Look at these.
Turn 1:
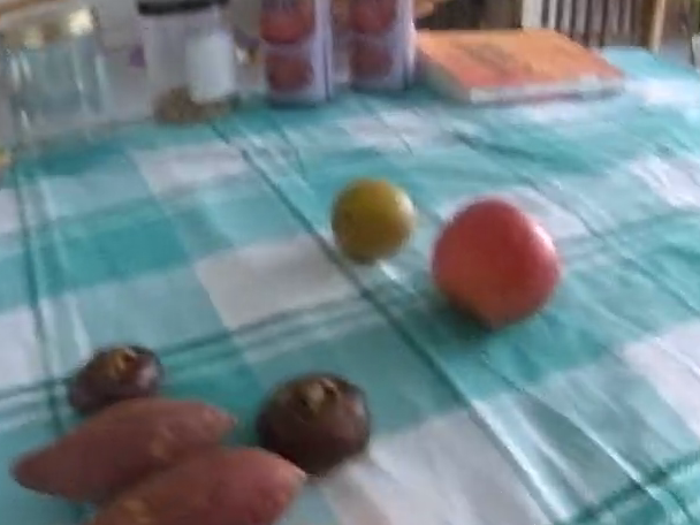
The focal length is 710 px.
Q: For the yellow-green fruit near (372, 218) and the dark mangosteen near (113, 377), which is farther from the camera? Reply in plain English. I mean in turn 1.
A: As for the yellow-green fruit near (372, 218) and the dark mangosteen near (113, 377), the farther away is the yellow-green fruit.
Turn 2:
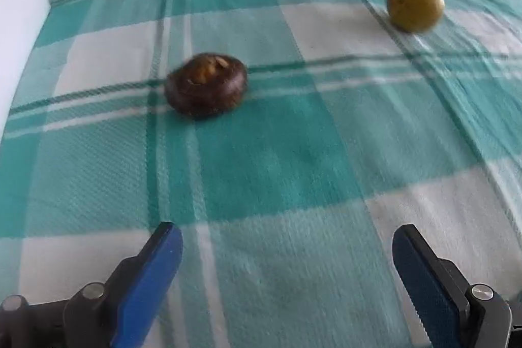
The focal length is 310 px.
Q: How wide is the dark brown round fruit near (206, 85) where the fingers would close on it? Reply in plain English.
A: The span of the dark brown round fruit near (206, 85) from edge to edge is 46 millimeters.
